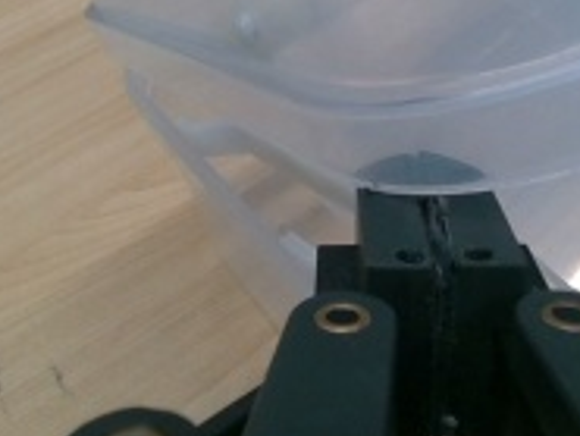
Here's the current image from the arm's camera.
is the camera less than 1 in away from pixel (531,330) no
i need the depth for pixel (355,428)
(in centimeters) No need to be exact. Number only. 6
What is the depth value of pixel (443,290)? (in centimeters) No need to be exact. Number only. 8
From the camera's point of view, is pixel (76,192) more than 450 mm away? no
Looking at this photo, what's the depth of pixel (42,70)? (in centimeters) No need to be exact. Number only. 37
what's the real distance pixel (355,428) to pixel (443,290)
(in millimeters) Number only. 29
